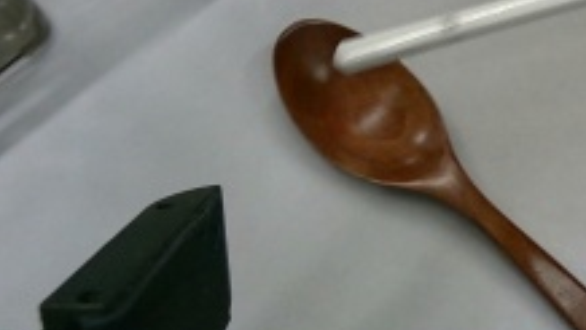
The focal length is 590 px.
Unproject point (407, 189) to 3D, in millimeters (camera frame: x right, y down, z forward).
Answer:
(36, 7, 177)

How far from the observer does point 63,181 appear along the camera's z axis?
0.657ft

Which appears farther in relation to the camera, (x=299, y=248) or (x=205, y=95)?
(x=205, y=95)

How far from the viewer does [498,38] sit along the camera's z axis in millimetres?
207

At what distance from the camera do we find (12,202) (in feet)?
0.65

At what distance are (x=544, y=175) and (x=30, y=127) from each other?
0.17m

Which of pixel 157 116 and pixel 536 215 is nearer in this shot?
pixel 536 215

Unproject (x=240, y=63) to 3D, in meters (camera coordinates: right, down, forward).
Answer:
(-0.017, -0.036, 0.212)

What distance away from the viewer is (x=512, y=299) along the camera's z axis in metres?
0.17

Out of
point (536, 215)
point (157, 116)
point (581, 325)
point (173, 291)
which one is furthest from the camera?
point (157, 116)

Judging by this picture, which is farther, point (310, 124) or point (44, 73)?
point (44, 73)

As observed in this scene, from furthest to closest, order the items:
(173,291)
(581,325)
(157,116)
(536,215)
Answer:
(157,116) > (536,215) > (581,325) > (173,291)

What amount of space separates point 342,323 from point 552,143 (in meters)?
0.09

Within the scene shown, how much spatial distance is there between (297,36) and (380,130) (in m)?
0.04

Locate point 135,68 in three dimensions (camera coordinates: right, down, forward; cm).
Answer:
(-5.3, -3.3, 21.4)

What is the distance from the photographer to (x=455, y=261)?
6.97 inches

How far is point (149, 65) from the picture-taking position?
214mm

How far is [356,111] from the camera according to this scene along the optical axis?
184mm

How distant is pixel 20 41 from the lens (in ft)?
0.70

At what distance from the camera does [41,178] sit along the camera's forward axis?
20.1cm

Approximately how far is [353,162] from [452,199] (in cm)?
3.3

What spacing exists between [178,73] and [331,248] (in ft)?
0.27

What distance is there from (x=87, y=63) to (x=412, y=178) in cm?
12.0
